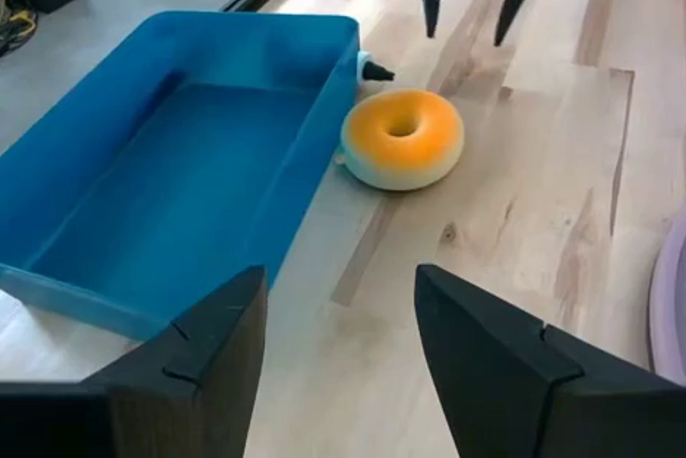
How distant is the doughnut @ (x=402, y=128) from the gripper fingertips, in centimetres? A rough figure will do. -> About 23 cm
